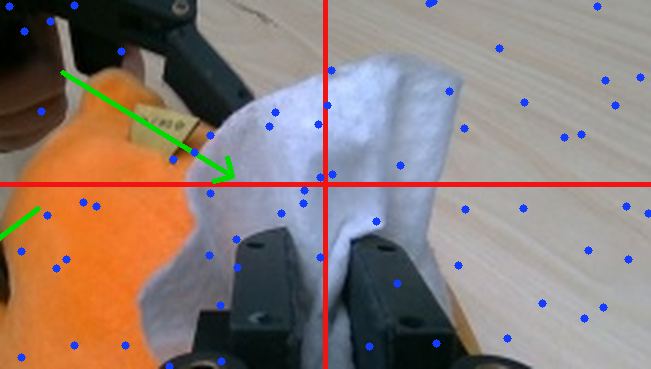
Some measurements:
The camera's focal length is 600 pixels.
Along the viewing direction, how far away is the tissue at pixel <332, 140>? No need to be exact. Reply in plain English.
Around 100mm.
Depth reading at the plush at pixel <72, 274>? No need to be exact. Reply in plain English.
I'd estimate 104mm.
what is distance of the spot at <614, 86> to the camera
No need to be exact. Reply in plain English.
Looks like 292mm.
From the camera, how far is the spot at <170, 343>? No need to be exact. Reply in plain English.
The spot at <170, 343> sits about 102mm away.
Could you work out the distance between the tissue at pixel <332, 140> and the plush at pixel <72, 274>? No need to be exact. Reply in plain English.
Straight line: 53mm.
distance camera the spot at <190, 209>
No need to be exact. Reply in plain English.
103mm from the camera.
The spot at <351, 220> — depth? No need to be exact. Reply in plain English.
The spot at <351, 220> sits about 103mm away.
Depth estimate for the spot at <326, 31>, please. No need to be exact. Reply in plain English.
It's roughly 372mm from the lens.
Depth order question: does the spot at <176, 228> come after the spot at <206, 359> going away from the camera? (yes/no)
yes
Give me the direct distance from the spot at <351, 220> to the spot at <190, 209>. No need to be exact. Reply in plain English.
roughly 28mm
